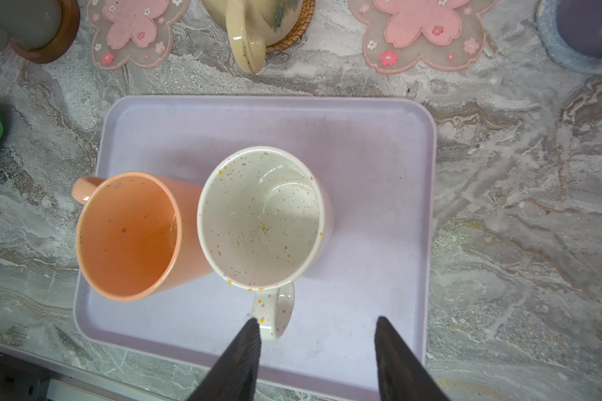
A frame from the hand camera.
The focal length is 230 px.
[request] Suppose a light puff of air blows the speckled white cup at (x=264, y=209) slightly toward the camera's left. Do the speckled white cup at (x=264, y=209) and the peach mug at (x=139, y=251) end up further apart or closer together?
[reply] Closer together
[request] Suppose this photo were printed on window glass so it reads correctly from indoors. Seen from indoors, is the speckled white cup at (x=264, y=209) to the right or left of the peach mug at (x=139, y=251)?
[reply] Right
